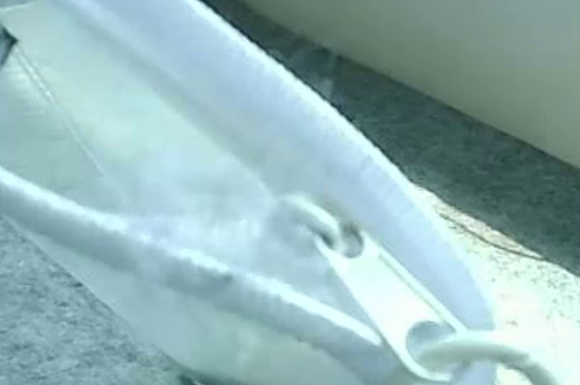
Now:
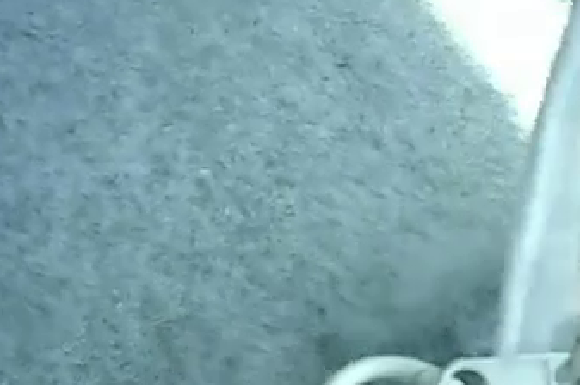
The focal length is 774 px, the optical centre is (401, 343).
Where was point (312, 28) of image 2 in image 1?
[40, 256]
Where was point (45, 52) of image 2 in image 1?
out of view
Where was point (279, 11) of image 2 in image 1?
[1, 251]
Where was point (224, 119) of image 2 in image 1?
out of view
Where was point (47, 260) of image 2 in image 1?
out of view
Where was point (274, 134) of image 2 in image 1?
out of view
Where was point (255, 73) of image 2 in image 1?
out of view
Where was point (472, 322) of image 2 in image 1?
out of view
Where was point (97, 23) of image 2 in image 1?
out of view
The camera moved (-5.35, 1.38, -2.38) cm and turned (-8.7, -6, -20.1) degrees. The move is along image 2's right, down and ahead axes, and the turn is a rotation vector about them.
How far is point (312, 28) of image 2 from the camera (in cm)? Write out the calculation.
In image 1: (40, 256)
Lens distortion: small
Corrected for the turn = (40, 256) rotated by (8.7, 6, 20.1) degrees = (192, 36)
Disparity in x = 192 − 312 = -120 px
Pixels from centre = 192 − 401 = -209 px
Depth = (focal length × move right − pixels from centre × move ahead) / disparity = (774 × (-5.35) − (-209) × (-2.38)) / (-120) = (-4140.9 − 497.42) / (-120) = -4638.32 / (-120) = 38.7 cm
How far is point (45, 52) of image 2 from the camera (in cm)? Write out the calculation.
In image 1: out of view, so can't triangulate
Depth ≈ 32.9 cm
